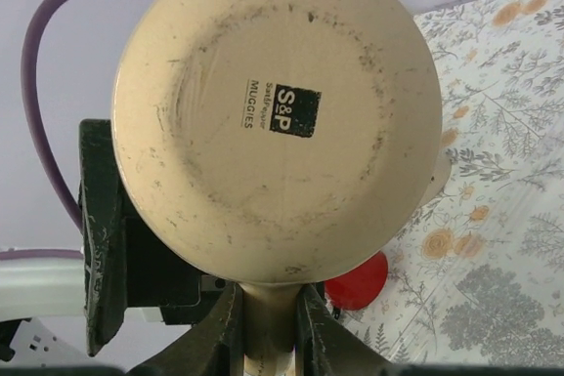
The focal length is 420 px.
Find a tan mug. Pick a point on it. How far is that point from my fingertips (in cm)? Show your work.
Where the fingertips would meet: pixel (270, 291), depth: about 14.9 cm
Tan mug: pixel (276, 116), depth: about 9.6 cm
Ahead = object depth - fingertip depth = 9.6 - 14.9 = -5.3 cm
Right of the fingertips: about 0.2 cm
Down from the fingertips: about -4.6 cm
Total distance = sqrt(ahead^2 + right^2 + down^2) = sqrt((-5.3)^2 + 0.2^2 + (-4.6)^2) = 7.0 cm
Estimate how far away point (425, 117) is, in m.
0.10
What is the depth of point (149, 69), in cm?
9.7
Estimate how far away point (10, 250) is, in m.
0.37
